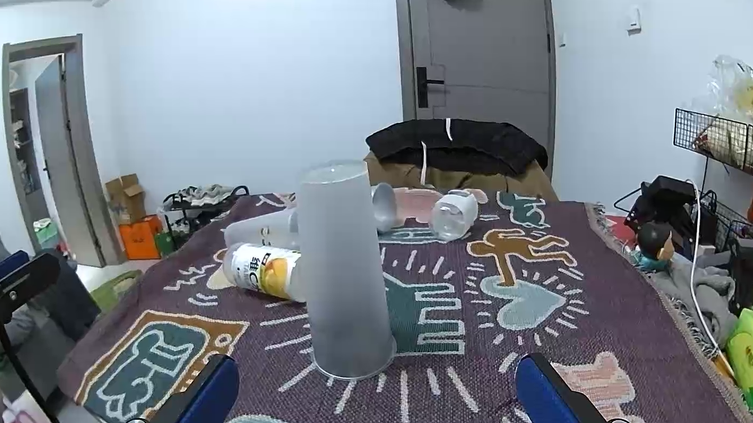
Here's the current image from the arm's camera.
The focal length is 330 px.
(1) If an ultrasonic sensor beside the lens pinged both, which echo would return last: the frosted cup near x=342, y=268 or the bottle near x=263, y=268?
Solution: The bottle.
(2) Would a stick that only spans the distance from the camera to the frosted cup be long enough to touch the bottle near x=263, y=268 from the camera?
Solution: No.
